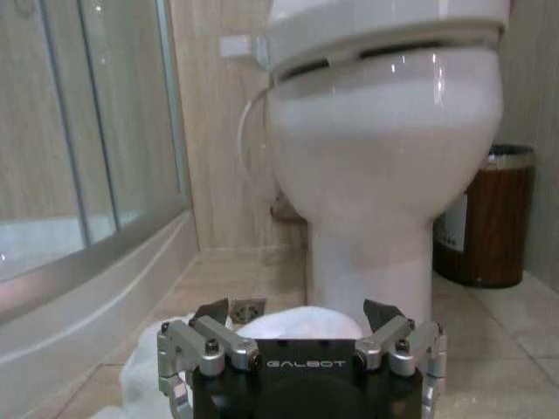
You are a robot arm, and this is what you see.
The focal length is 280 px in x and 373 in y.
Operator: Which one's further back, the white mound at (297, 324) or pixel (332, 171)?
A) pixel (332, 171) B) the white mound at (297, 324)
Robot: B) the white mound at (297, 324)
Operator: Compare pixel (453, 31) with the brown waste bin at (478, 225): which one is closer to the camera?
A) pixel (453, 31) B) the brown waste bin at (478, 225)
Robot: A) pixel (453, 31)
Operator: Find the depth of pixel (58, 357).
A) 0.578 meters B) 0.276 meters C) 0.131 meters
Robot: A) 0.578 meters
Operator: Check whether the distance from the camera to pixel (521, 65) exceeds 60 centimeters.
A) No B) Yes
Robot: B) Yes
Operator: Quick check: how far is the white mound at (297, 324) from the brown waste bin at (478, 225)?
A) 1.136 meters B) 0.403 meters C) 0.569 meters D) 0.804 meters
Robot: C) 0.569 meters
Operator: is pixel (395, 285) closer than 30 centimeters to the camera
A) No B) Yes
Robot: A) No
